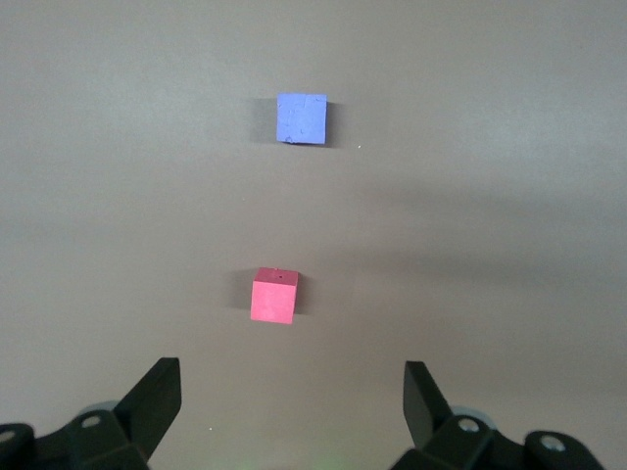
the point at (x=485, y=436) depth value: 10 cm.
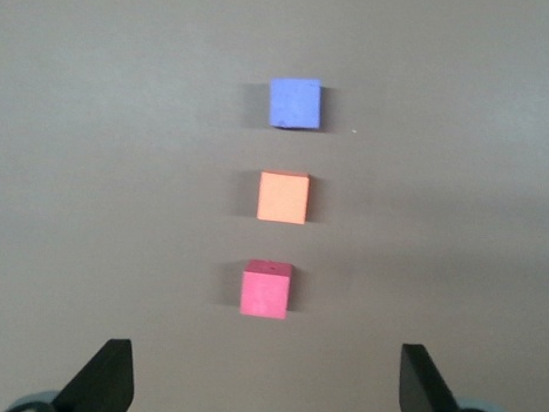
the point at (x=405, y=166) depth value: 62 cm.
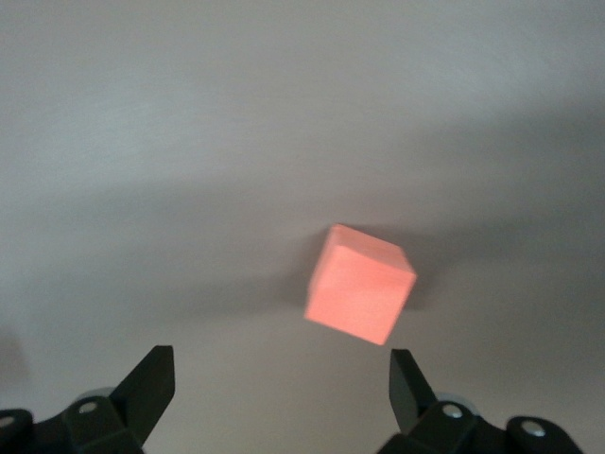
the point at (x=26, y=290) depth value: 35 cm.
